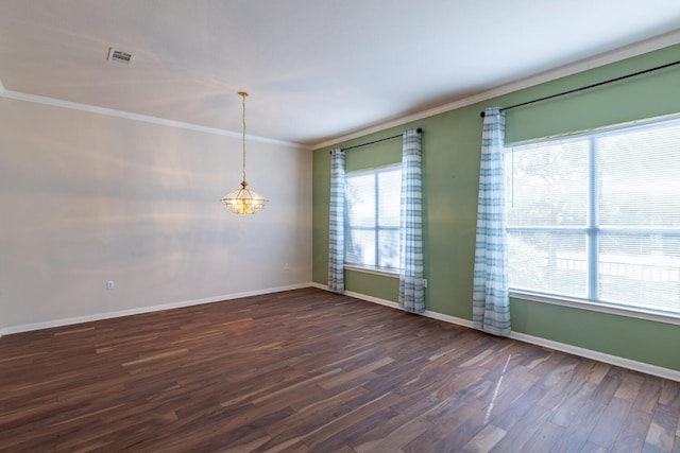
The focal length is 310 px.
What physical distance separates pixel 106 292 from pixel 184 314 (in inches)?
42.6

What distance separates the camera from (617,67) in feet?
9.57

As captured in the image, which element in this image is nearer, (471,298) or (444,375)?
(444,375)

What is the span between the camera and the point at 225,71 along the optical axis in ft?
10.7

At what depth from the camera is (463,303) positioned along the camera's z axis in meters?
4.05

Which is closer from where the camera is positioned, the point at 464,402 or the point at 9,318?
the point at 464,402

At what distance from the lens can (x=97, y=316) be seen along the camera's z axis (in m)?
4.30

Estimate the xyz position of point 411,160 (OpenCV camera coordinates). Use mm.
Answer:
(1040, -955, 4508)

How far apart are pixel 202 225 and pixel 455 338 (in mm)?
4189

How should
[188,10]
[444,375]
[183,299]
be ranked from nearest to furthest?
[188,10], [444,375], [183,299]

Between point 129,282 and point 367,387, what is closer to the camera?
point 367,387

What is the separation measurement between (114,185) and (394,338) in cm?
440

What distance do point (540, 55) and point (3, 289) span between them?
21.3ft

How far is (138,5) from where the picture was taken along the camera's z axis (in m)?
2.26

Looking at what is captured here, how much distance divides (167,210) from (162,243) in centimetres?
52

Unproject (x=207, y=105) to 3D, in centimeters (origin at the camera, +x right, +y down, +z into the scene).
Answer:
(-179, -164, 421)

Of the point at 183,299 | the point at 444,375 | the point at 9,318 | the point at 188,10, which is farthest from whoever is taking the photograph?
the point at 183,299

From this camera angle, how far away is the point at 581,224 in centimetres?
315

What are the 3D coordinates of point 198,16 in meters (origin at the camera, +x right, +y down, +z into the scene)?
(-1.09, -1.61, 2.38)

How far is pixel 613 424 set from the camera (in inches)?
82.4

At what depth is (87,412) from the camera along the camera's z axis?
223 centimetres

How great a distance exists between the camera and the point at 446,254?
425cm

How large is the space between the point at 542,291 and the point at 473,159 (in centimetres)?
174
